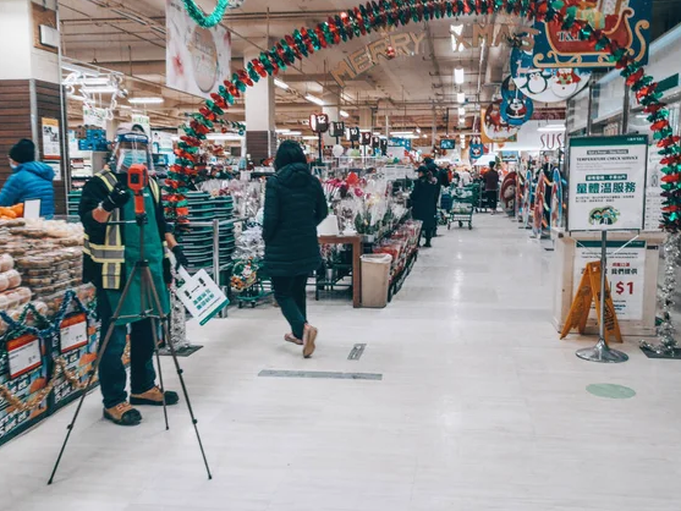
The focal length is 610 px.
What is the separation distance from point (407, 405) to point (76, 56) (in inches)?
683

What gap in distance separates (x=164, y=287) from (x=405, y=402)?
5.20ft

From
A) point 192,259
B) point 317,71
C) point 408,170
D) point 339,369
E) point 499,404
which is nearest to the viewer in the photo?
point 499,404

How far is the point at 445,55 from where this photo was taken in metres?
18.0

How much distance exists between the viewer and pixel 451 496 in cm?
262

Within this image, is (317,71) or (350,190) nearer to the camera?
(350,190)

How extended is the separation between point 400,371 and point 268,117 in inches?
536

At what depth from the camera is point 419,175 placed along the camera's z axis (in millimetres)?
10451

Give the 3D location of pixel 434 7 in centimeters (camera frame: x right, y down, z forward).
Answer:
(76, -200, 488)

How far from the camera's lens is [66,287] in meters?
3.69

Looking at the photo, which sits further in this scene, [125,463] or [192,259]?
[192,259]

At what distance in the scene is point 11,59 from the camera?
339 inches

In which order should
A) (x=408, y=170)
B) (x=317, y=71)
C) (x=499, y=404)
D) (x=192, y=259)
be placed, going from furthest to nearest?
1. (x=317, y=71)
2. (x=408, y=170)
3. (x=192, y=259)
4. (x=499, y=404)

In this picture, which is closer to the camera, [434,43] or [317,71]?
[434,43]

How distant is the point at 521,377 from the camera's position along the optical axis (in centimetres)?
412

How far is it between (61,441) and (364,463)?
1.60 meters

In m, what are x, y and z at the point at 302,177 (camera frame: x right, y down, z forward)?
(-0.29, -0.59, 4.61)

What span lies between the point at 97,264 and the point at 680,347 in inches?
169

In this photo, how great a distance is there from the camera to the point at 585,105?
11797mm

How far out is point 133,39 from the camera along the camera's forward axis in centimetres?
1578

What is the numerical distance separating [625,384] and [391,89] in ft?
72.2

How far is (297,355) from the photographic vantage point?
465 centimetres

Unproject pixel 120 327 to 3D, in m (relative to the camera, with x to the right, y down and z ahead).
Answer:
(-1.21, 0.39, 3.36)
